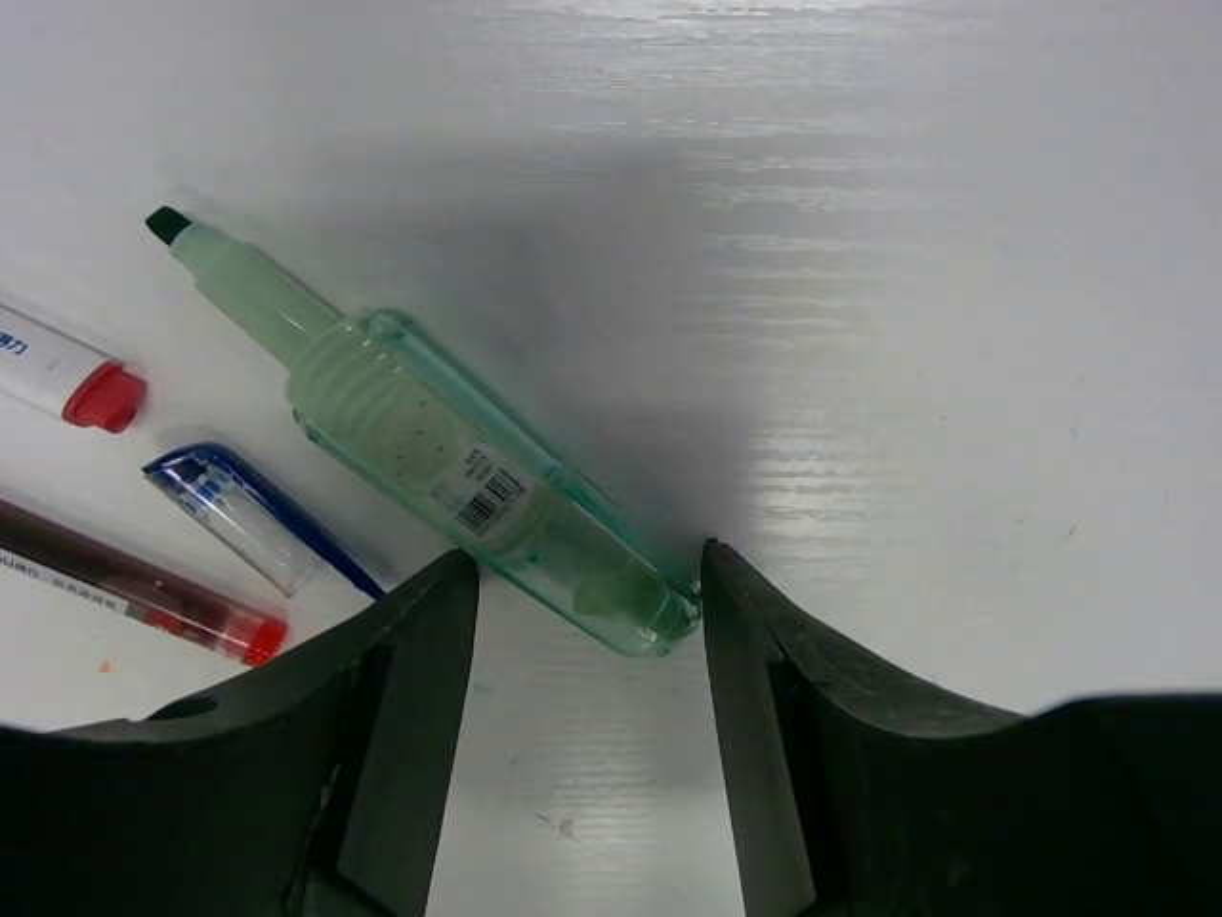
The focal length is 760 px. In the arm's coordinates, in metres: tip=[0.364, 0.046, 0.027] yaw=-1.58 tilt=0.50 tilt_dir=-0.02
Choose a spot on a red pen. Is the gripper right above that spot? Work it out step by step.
Red pen: pixel (134, 585)
Where the gripper would land: (588, 561)
Gap right in the picture ≈ -0.091 m
Gap up in the picture ≈ -0.003 m
Picture right, in the arm's axes = (cos(yaw), sin(yaw)) = (cos(-1.58), sin(-1.58)) = (-0.009, -1.000)
Picture up, in the arm's axes = (-sin(yaw), cos(yaw)) = (1.000, -0.009)
Move = gap right × picture right + gap up × picture up = -0.091 × (-0.009, -1.000) + (-0.003) × (1.000, -0.009) = (-0.002, 0.091) m
Goal = tip + move = (0.364, 0.046) + (-0.002, 0.091) = (0.362, 0.137) m
Length of the move = √((-0.002)² + 0.091²) = 0.091 m
Lined up (within 0.02 m)? 0.091 ≥ 0.02, so no
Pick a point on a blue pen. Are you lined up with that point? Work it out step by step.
Blue pen: pixel (239, 512)
Where the gripper would land: (588, 561)
Gap right in the picture ≈ -0.067 m
Gap up in the picture ≈ 0.012 m
Picture right, in the arm's axes = (cos(yaw), sin(yaw)) = (cos(-1.58), sin(-1.58)) = (-0.009, -1.000)
Picture up, in the arm's axes = (-sin(yaw), cos(yaw)) = (1.000, -0.009)
Move = gap right × picture right + gap up × picture up = -0.067 × (-0.009, -1.000) + 0.012 × (1.000, -0.009) = (0.013, 0.067) m
Goal = tip + move = (0.364, 0.046) + (0.013, 0.067) = (0.377, 0.113) m
Length of the move = √(0.013² + 0.067²) = 0.068 m
Lined up (within 0.02 m)? 0.068 ≥ 0.02, so no
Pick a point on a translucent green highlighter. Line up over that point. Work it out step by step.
Translucent green highlighter: pixel (468, 476)
Where the gripper would land: (588, 561)
Gap right in the picture ≈ -0.021 m
Gap up in the picture ≈ 0.022 m
Picture right, in the arm's axes = (cos(yaw), sin(yaw)) = (cos(-1.58), sin(-1.58)) = (-0.009, -1.000)
Picture up, in the arm's axes = (-sin(yaw), cos(yaw)) = (1.000, -0.009)
Move = gap right × picture right + gap up × picture up = -0.021 × (-0.009, -1.000) + 0.022 × (1.000, -0.009) = (0.022, 0.021) m
Goal = tip + move = (0.364, 0.046) + (0.022, 0.021) = (0.386, 0.067) m
Length of the move = √(0.022² + 0.021²) = 0.030 m
Lined up before the move (within 0.02 m)? 0.030 ≥ 0.02, so no
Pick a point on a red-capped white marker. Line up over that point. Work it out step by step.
Red-capped white marker: pixel (58, 371)
Where the gripper would land: (588, 561)
Gap right in the picture ≈ -0.092 m
Gap up in the picture ≈ 0.041 m
Picture right, in the arm's axes = (cos(yaw), sin(yaw)) = (cos(-1.58), sin(-1.58)) = (-0.009, -1.000)
Picture up, in the arm's axes = (-sin(yaw), cos(yaw)) = (1.000, -0.009)
Move = gap right × picture right + gap up × picture up = -0.092 × (-0.009, -1.000) + 0.041 × (1.000, -0.009) = (0.042, 0.092) m
Goal = tip + move = (0.364, 0.046) + (0.042, 0.092) = (0.406, 0.138) m
Length of the move = √(0.042² + 0.092²) = 0.101 m
Lined up before the move (within 0.02 m)? 0.101 ≥ 0.02, so no
